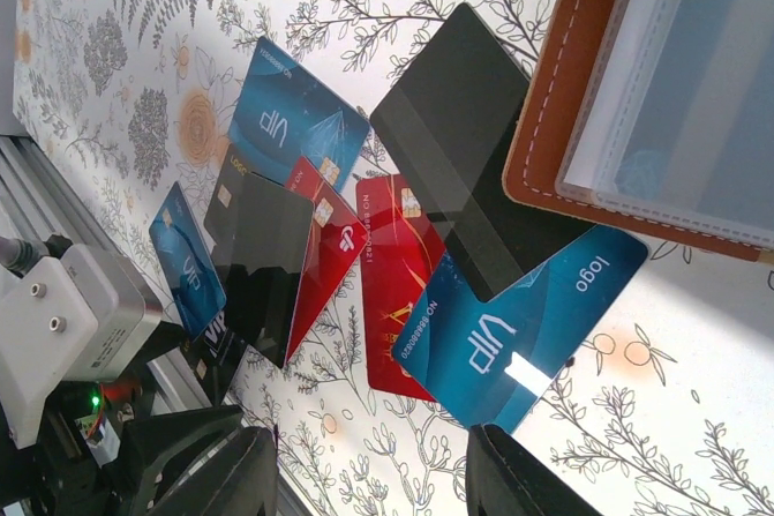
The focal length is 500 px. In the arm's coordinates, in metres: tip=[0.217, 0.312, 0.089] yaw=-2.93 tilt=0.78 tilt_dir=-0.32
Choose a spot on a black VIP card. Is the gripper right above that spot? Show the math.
Black VIP card: pixel (445, 116)
Going straight down, the gripper lands at: (547, 366)
Error right in the picture ≈ -0.036 m
Error up in the picture ≈ 0.082 m
Picture right, in the arm's axes = (cos(yaw), sin(yaw)) = (cos(-2.93), sin(-2.93)) = (-0.978, -0.210)
Picture up, in the arm's axes = (-sin(yaw), cos(yaw)) = (0.210, -0.978)
Move = error right × picture right + error up × picture up = -0.036 × (-0.978, -0.210) + 0.082 × (0.210, -0.978) = (0.052, -0.073) m
New position = tip + move = (0.217, 0.312) + (0.052, -0.073) = (0.269, 0.239) m
Distance to move = √(0.052² + (-0.073)²) = 0.090 m
Lined up (within 0.02 m)? 0.090 ≥ 0.02, so no
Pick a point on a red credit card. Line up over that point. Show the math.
Red credit card: pixel (404, 248)
Going straight down, the gripper lands at: (547, 366)
Error right in the picture ≈ -0.056 m
Error up in the picture ≈ 0.036 m
Picture right, in the arm's axes = (cos(yaw), sin(yaw)) = (cos(-2.93), sin(-2.93)) = (-0.978, -0.210)
Picture up, in the arm's axes = (-sin(yaw), cos(yaw)) = (0.210, -0.978)
Move = error right × picture right + error up × picture up = -0.056 × (-0.978, -0.210) + 0.036 × (0.210, -0.978) = (0.062, -0.023) m
New position = tip + move = (0.217, 0.312) + (0.062, -0.023) = (0.279, 0.289) m
Distance to move = √(0.062² + (-0.023)²) = 0.066 m
Lined up to begin with (within 0.02 m)? 0.066 ≥ 0.02, so no
